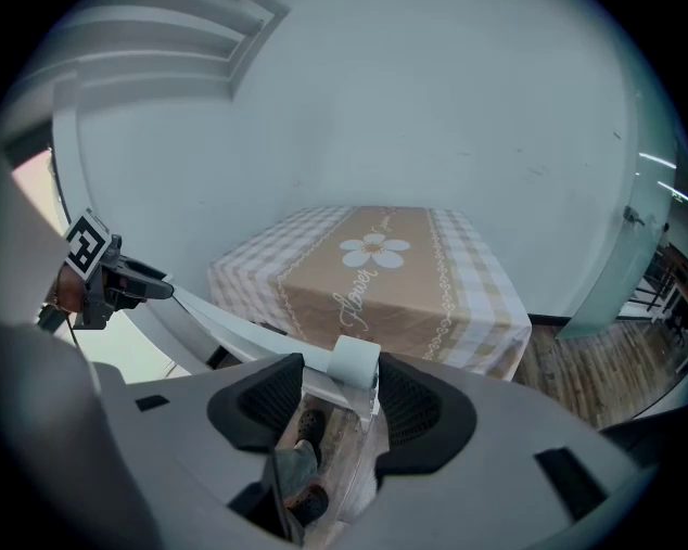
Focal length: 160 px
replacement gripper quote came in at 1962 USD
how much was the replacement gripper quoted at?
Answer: The replacement gripper was quoted at 1962 USD.
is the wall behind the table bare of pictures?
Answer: Yes, it's a plain wall with no pictures hung on it.
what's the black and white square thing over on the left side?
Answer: It's a printed fiducial marker tag mounted on another gripper.
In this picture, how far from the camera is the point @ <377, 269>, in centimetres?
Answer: 32.0
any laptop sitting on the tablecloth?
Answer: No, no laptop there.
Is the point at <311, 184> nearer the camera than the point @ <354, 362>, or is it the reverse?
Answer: point @ <354, 362>
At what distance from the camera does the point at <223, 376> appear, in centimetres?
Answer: 5.8
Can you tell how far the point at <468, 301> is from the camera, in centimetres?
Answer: 22.5
